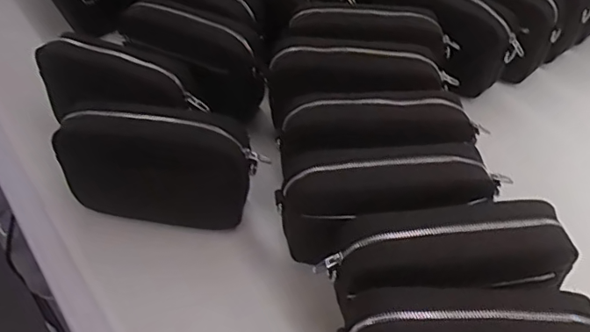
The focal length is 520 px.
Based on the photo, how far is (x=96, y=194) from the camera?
544 millimetres

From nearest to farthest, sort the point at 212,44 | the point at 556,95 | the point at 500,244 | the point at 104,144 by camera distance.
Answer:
1. the point at 500,244
2. the point at 104,144
3. the point at 212,44
4. the point at 556,95

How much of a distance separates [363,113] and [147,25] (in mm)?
286

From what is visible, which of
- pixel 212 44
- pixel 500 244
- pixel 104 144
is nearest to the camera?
pixel 500 244

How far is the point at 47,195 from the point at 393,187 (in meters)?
0.404

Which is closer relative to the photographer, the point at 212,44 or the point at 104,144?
the point at 104,144

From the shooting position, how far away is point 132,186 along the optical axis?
0.525 meters

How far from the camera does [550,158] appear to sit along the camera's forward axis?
0.655m

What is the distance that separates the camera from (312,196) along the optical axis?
468 millimetres

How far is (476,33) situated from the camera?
25.13 inches

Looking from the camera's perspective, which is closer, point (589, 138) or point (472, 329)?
point (472, 329)

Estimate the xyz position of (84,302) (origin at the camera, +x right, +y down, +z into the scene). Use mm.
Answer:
(-218, 141, 541)

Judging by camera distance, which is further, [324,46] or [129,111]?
[324,46]

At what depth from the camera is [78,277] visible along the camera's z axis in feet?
1.826

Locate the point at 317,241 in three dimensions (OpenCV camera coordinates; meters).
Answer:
(0.020, 0.069, 0.475)

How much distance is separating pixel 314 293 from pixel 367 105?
0.195 meters

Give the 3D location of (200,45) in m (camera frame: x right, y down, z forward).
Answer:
(-0.112, -0.144, 0.622)

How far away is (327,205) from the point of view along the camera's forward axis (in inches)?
18.31

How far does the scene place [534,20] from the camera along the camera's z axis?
2.154ft

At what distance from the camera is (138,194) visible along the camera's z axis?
533 millimetres

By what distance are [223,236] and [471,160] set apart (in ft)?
0.873

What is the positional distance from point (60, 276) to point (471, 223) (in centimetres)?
42.9

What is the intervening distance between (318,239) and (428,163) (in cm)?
12.0
